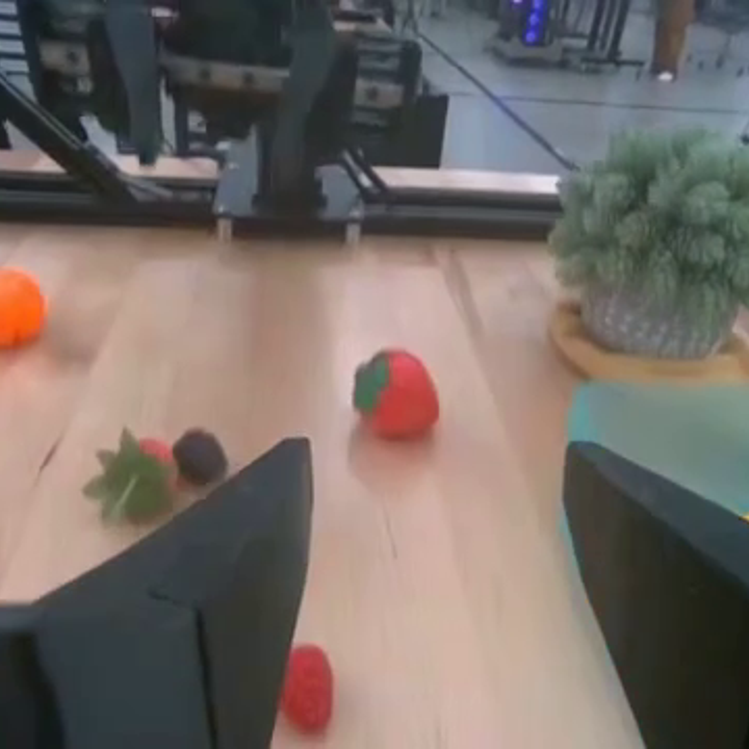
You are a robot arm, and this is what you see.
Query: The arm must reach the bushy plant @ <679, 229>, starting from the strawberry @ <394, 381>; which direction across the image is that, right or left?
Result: Right
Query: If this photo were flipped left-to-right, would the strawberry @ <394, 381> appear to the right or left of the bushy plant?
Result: Right
